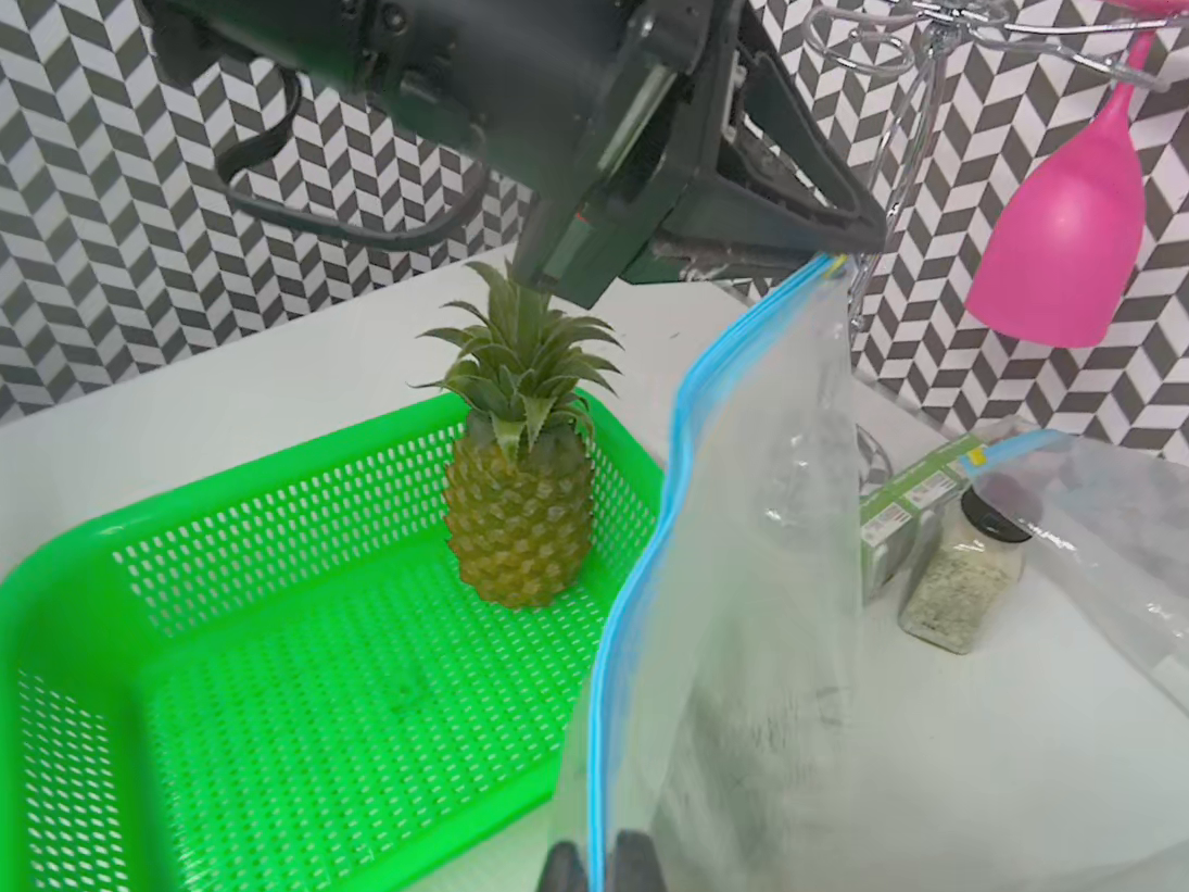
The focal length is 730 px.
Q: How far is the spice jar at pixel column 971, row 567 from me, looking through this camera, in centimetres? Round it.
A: about 44 centimetres
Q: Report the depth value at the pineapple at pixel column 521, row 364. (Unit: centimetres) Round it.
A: about 40 centimetres
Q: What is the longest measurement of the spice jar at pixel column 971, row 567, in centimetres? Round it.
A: about 9 centimetres
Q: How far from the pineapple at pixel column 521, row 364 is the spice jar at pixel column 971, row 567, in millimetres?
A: about 289 millimetres
